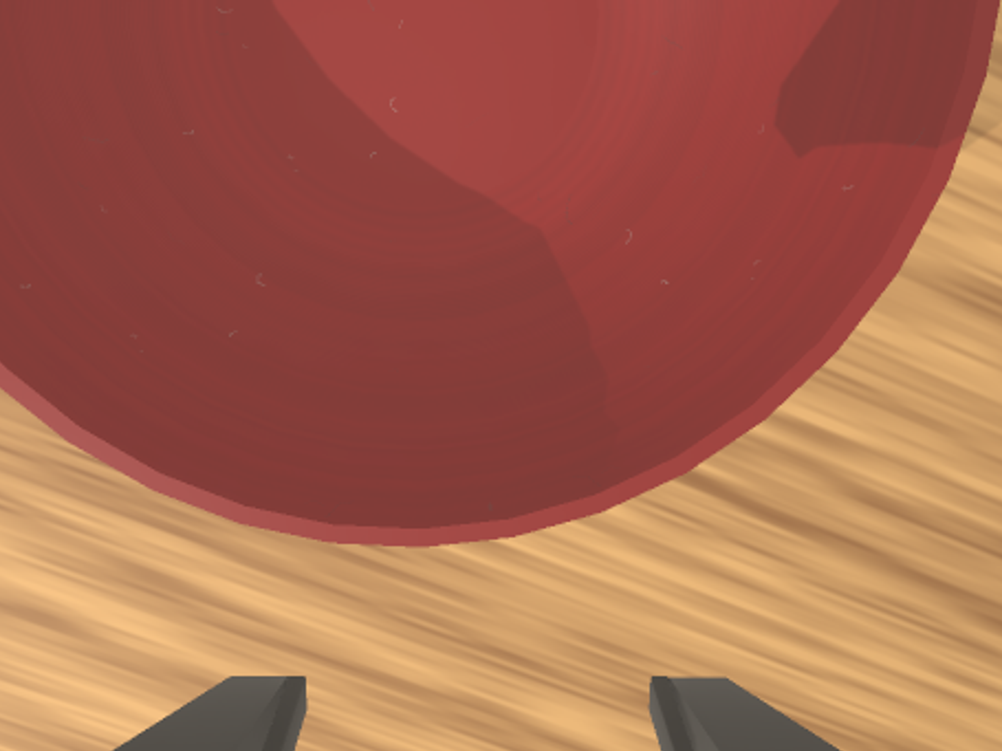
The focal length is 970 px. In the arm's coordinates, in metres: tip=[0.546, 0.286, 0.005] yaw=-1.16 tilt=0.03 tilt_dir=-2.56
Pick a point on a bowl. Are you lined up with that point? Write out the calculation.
Bowl: at (395, 227)
Going straight down, the gripper lands at: (477, 532)
Offset right in the image ~ -0.015 m
Offset up in the image ~ 0.040 m
Image right, in the arm's axes = (cos(yaw), sin(yaw)) = (cos(-1.16), sin(-1.16)) = (0.399, -0.917)
Image up, in the arm's axes = (-sin(yaw), cos(yaw)) = (0.917, 0.399)
Move = offset right * image right + offset up * image up = -0.015 * (0.399, -0.917) + 0.040 * (0.917, 0.399) = (0.031, 0.030) m
Target = tip + move = (0.546, 0.286) + (0.031, 0.030) = (0.577, 0.316) m
Length of the move = sqrt(0.031**2 + 0.030**2) = 0.043 m
Lined up (within 0.02 m)? 0.043 >= 0.02, so no
